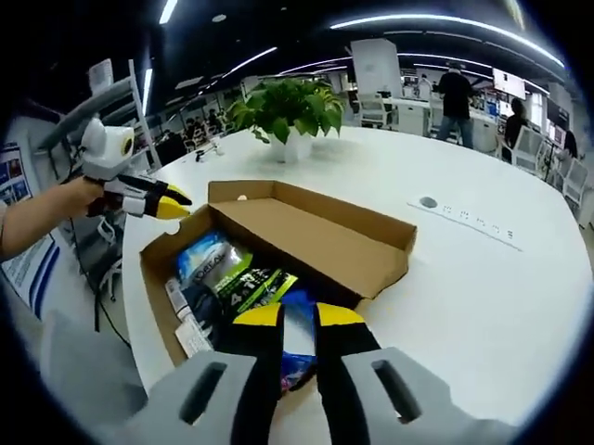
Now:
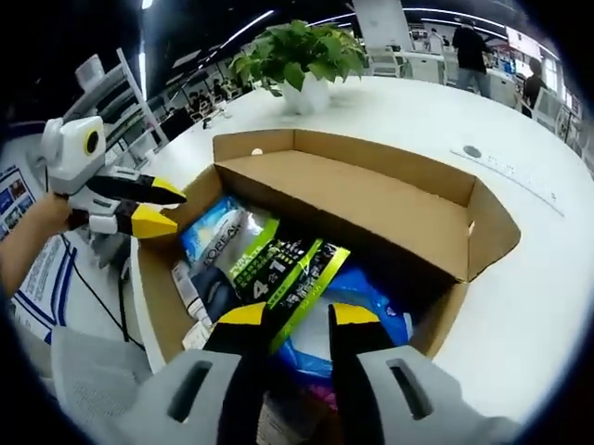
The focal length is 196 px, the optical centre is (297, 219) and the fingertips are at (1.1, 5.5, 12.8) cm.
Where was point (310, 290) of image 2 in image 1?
[269, 300]
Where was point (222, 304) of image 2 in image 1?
[206, 310]
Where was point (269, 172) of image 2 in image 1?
[249, 218]
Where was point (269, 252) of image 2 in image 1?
[244, 276]
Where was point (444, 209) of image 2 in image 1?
[380, 253]
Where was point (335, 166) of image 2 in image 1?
[302, 216]
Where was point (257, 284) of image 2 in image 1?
[234, 295]
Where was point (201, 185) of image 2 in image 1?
[195, 220]
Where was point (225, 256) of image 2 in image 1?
[211, 276]
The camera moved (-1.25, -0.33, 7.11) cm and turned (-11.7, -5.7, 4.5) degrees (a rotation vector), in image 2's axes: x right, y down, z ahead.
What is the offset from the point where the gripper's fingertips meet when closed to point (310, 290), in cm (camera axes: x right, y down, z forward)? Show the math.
In image 1: (269, 300)
Lens distortion: too large to triangulate
Estimated depth ~ 12.2 cm
Right of the camera ~ 0.8 cm
Down from the camera ~ 4.7 cm
From the fingertips = (right, down, depth) - fingertips = (0.8, 4.7, 12.2) - (1.1, 5.5, 12.8) = (-0.3, -0.8, -0.6) cm
Would the fingertips close on that exact spot? yes
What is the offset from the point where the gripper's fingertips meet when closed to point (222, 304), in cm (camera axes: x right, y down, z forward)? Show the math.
In image 1: (206, 310)
Lens distortion: too large to triangulate
Estimated depth ~ 14.9 cm
Right of the camera ~ -6.5 cm
Down from the camera ~ 7.4 cm
From the fingertips = (right, down, depth) - fingertips = (-6.5, 7.4, 14.9) - (1.1, 5.5, 12.8) = (-7.6, 1.9, 2.1) cm
Would the fingertips close on that exact spot? no
